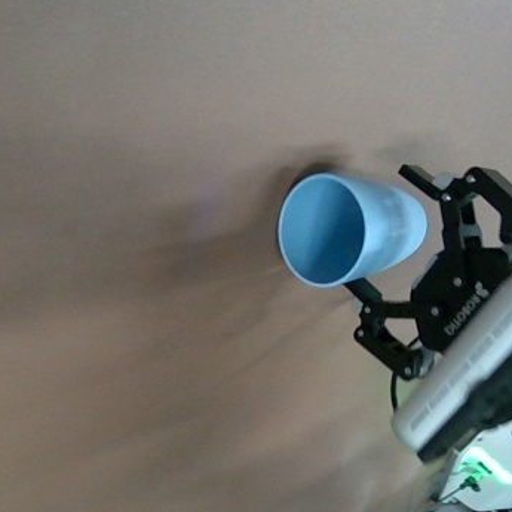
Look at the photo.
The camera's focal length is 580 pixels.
**Question:** Any idea how wide the cup is? Round it.
**Answer:** around 3 inches

**Question:** For this image, determine the depth of the cup. Round it.
**Answer:** around 18 inches

